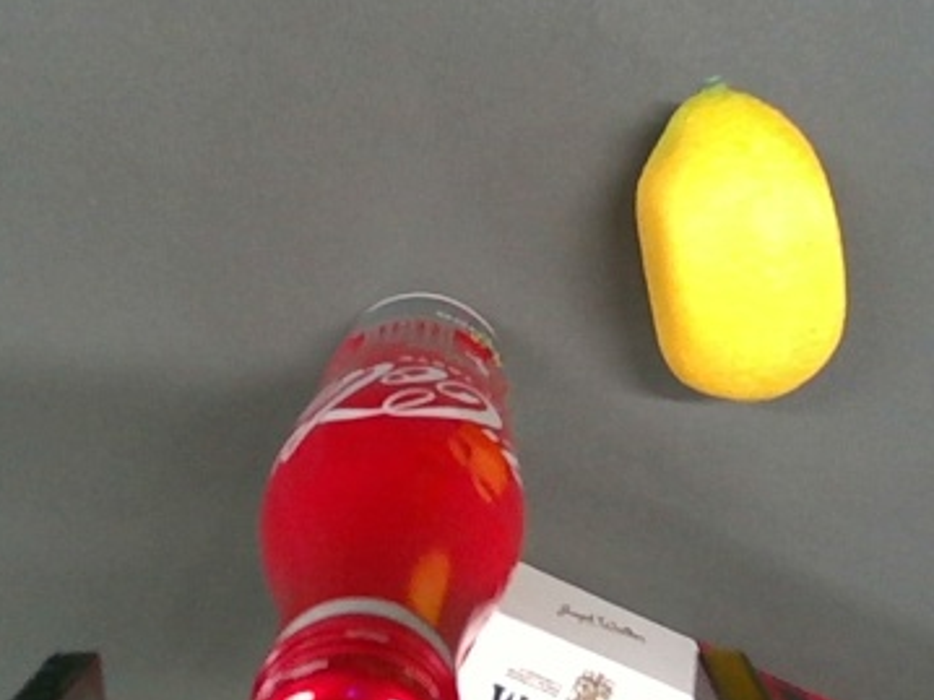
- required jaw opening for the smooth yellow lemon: 0.05 m
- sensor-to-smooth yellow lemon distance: 0.25 m
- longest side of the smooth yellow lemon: 0.08 m
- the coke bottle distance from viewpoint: 0.15 m
